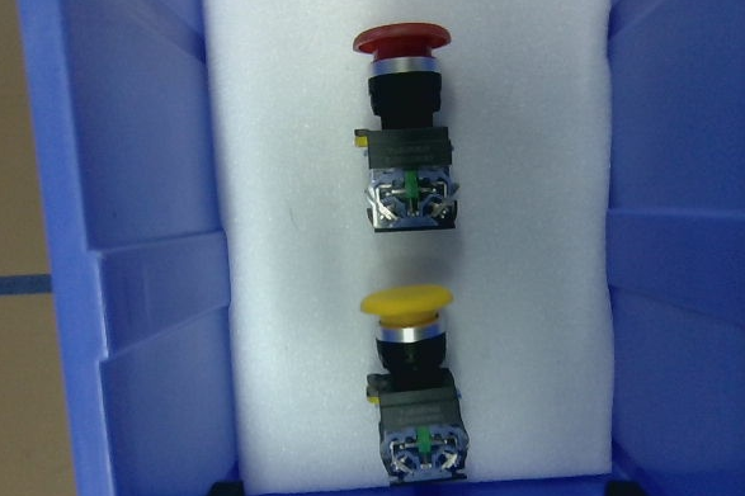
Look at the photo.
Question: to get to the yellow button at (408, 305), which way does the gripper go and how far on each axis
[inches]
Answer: 0.1 to the left, 1.6 up, 3.0 forward

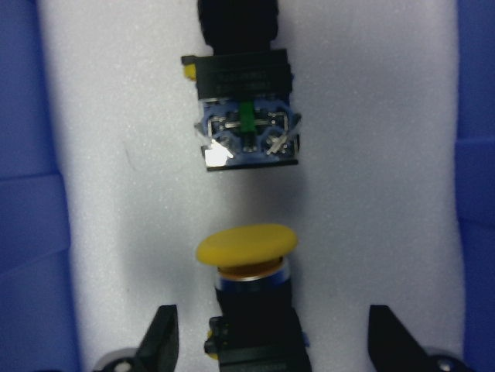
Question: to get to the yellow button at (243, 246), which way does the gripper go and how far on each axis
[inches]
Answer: 0.6 to the left, 1.5 up, 0.9 back

